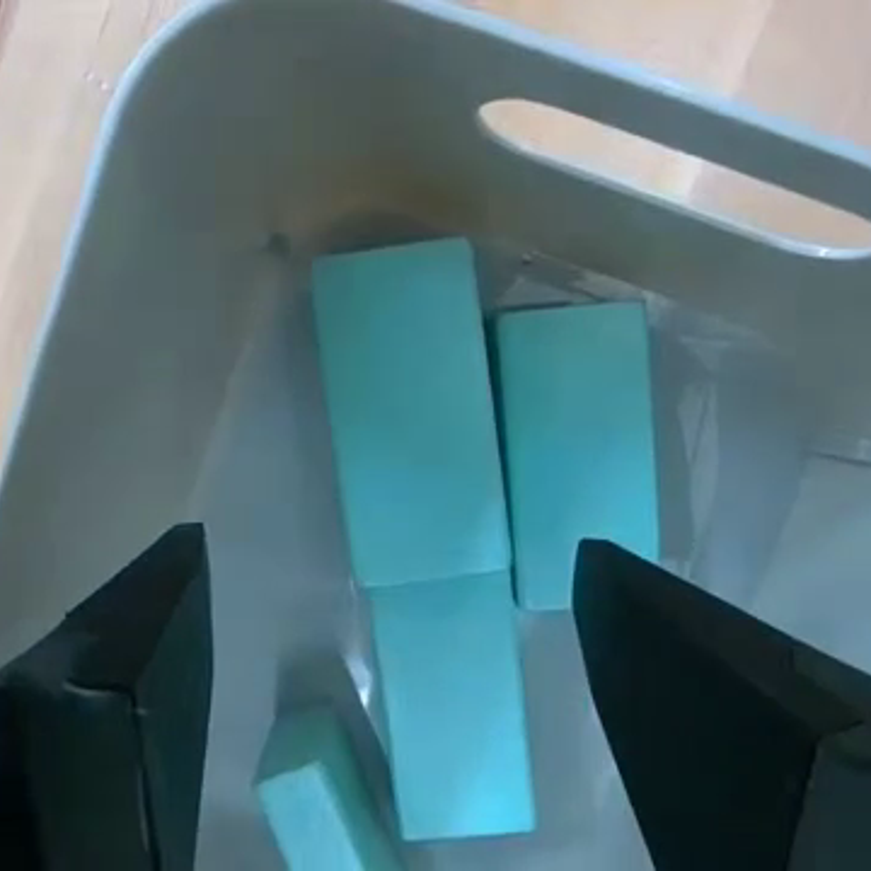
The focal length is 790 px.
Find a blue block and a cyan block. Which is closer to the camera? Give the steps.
Blue block: at (443, 620), depth ≈ 15.9 cm
Cyan block: at (395, 293), depth ≈ 13.8 cm
Depths: 13.8 < 15.9
Answer: cyan block
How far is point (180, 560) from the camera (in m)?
0.088
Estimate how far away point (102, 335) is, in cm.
10.7
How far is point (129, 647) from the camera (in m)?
0.067
